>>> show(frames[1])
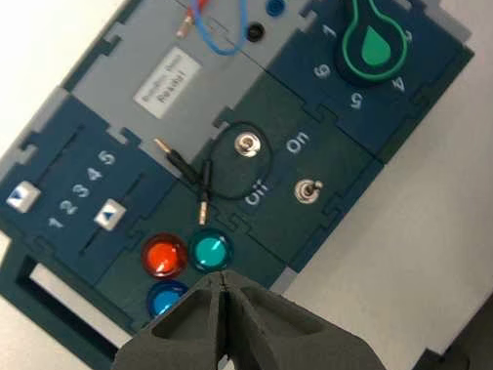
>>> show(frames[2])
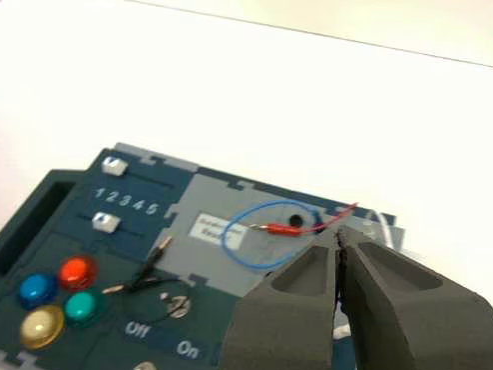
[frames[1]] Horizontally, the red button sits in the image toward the left.
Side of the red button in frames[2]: left.
